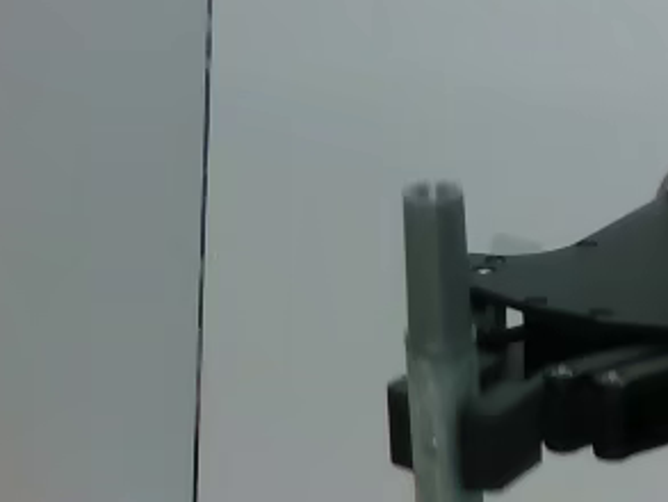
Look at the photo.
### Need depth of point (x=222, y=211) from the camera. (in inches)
34.8 inches

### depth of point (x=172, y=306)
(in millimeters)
851 millimeters

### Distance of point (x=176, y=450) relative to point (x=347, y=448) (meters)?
0.107 meters

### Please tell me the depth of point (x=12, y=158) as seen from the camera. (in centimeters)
69.2 centimeters

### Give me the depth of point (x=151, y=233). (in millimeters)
826 millimeters

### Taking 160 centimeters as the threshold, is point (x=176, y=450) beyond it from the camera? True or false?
False

